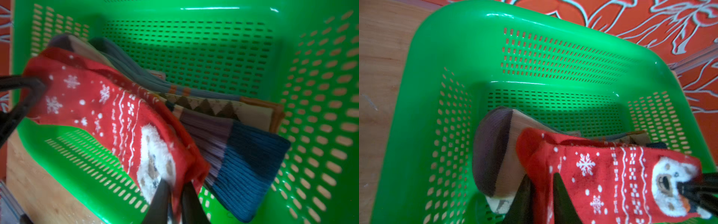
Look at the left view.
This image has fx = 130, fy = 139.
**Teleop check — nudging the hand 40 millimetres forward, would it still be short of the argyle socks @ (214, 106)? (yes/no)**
yes

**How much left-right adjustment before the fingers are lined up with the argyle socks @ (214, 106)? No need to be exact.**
Best guess: 4 centimetres to the right.

